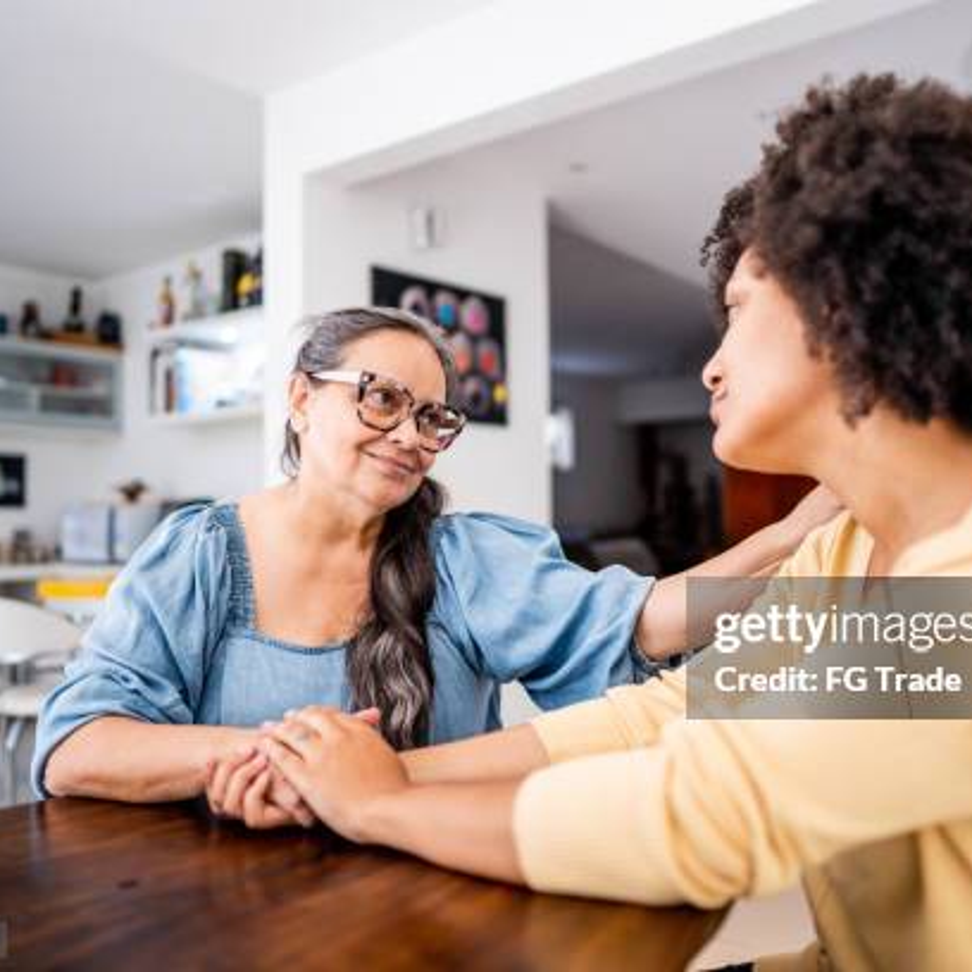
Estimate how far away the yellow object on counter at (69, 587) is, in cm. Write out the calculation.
Edges: (35, 587), (110, 584)
Real span ≈ 34.9 cm
Span in the image = sqrt((110 - 35)^2 + (587 - 584)^2) = 75 px
Focal length ≈ 890 px
Distance from the camera = focal length * real span / span in the image = 890 * 34.9 / 75 = 414.1 cm
